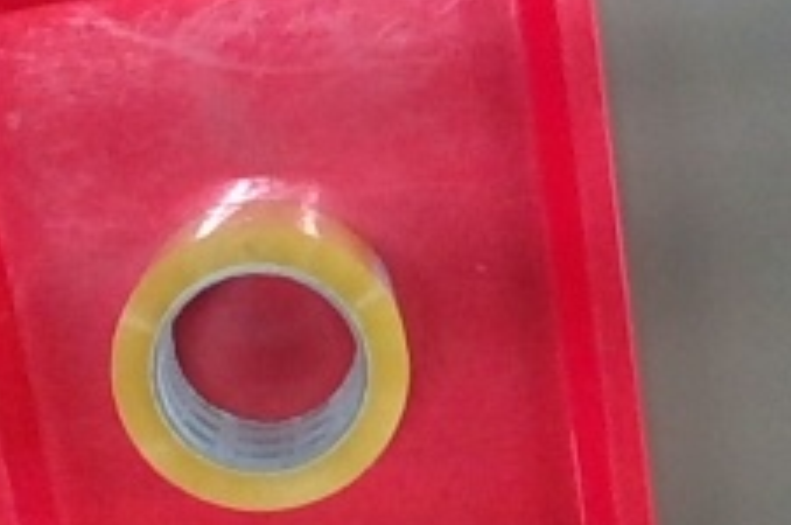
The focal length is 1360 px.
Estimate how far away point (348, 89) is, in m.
0.533
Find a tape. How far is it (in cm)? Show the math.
Position in the image: (236, 460)
Edge pixels: (157, 469), (372, 253)
Span in the image = √((372 − 157)² + (469 − 253)²) = 305 px
True span ≈ 11.6 cm
Distance = focal length × true span ÷ span in the image = 1360 × 11.6 ÷ 305 = 51.7 cm
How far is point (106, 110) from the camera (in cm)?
53.6
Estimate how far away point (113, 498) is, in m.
0.570
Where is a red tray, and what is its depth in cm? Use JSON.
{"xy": [358, 68], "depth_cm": 53.1}
